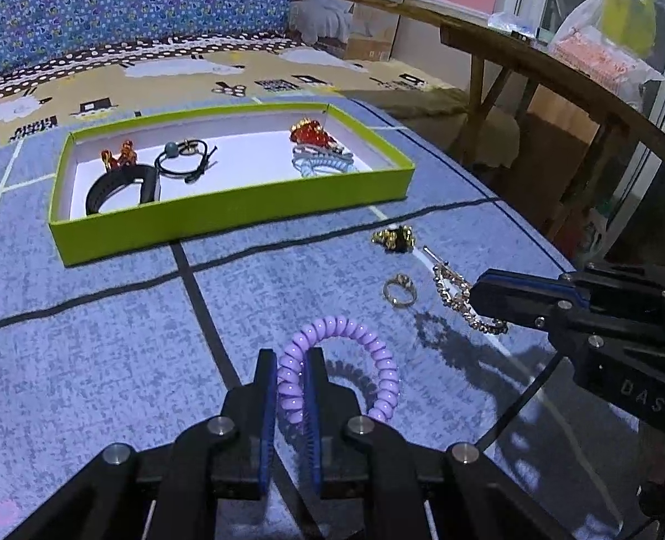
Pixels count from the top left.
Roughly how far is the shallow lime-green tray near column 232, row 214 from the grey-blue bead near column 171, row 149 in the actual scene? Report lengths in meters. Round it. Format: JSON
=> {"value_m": 0.12}
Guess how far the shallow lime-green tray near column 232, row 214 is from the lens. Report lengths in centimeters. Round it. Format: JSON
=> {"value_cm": 21}
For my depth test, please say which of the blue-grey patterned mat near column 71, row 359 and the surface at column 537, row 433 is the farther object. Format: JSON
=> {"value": "surface at column 537, row 433"}
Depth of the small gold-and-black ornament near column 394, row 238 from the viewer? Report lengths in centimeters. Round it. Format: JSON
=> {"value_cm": 23}
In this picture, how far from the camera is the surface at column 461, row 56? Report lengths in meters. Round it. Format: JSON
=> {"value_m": 1.10}
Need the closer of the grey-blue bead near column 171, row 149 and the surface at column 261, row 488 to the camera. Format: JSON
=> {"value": "surface at column 261, row 488"}
